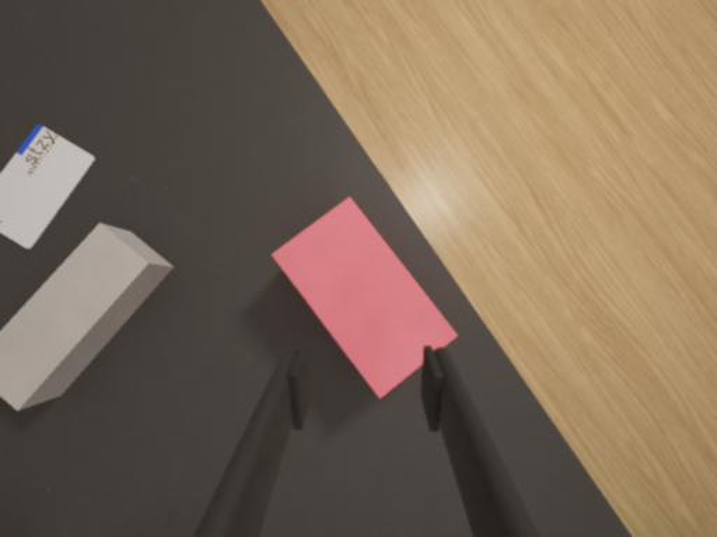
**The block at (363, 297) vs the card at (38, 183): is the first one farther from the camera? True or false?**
false

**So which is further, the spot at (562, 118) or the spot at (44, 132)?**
the spot at (562, 118)

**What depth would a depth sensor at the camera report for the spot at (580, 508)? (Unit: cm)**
22.1 centimeters

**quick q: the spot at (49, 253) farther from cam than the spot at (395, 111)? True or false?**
false

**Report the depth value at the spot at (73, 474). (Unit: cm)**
21.4 centimeters

